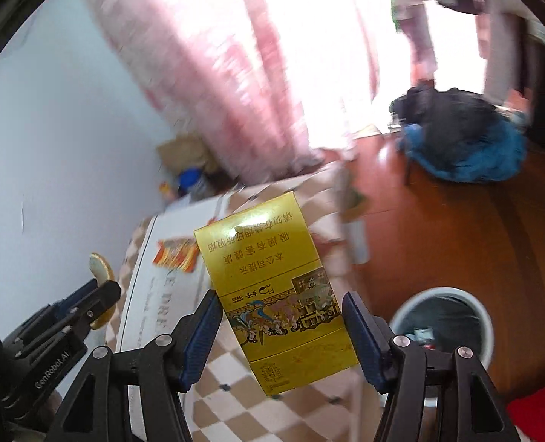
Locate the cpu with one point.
I can't tell, because I don't see any cpu.
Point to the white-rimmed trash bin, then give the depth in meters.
x=440, y=320, 0.430 m
